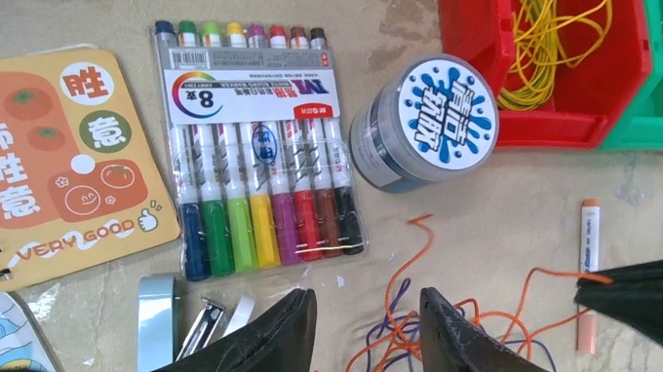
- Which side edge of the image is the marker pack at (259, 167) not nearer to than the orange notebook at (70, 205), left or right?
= left
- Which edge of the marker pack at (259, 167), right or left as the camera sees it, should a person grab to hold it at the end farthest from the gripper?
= left
